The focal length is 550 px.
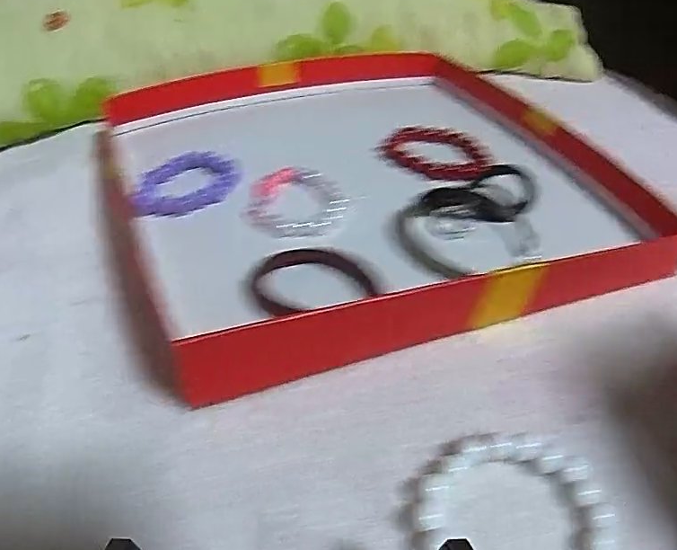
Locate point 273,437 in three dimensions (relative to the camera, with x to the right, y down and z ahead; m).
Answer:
(-0.021, 0.053, 0.173)

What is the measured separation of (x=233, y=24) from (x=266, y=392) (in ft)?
1.10

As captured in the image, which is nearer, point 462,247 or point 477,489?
point 477,489

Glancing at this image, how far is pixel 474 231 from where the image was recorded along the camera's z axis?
266 mm

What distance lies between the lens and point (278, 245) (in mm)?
248

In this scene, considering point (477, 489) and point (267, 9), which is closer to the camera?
point (477, 489)

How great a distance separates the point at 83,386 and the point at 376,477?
11.2 centimetres

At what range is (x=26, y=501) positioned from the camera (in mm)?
147

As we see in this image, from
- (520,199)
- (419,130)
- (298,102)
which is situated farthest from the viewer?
(298,102)

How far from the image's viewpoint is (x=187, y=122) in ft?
1.18

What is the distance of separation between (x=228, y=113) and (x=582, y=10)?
100.2cm

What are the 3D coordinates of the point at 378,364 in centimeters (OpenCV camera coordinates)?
(1.5, 3.2, 20.0)

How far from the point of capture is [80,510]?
5.78 inches

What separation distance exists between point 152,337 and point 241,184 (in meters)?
0.11

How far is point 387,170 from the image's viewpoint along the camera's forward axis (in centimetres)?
30.9

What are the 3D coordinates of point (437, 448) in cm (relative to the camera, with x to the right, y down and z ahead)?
(3.3, 5.6, 17.2)

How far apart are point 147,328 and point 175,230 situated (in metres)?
0.06

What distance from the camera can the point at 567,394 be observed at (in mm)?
194

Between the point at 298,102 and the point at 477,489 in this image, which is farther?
the point at 298,102

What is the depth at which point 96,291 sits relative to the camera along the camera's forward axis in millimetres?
230

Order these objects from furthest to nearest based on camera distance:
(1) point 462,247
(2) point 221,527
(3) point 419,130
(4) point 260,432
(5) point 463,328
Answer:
1. (3) point 419,130
2. (1) point 462,247
3. (5) point 463,328
4. (4) point 260,432
5. (2) point 221,527

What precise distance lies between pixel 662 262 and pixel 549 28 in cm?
36.8

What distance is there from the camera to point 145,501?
152 millimetres
